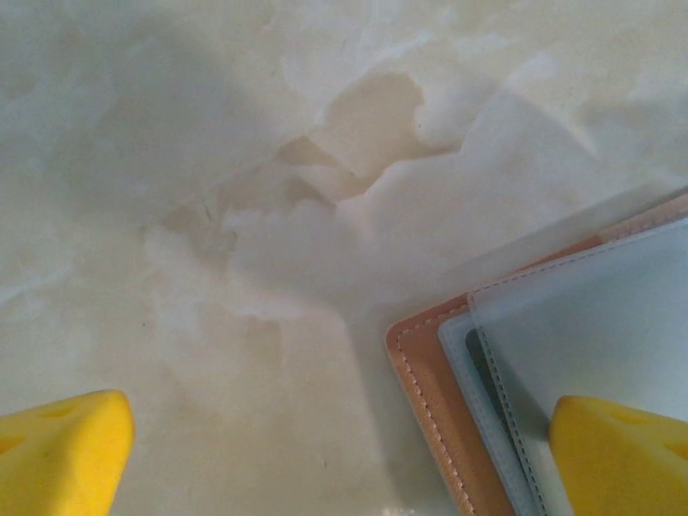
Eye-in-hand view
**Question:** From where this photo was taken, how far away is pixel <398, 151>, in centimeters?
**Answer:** 10.8 centimeters

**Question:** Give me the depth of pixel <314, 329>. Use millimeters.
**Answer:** 109 millimeters

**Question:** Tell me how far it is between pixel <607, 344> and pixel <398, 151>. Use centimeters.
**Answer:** 6.8 centimeters

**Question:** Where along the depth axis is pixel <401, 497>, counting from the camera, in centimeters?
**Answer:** 10.6 centimeters

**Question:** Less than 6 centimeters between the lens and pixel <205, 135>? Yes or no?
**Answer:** no

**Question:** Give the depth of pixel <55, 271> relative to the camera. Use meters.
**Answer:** 0.116 meters

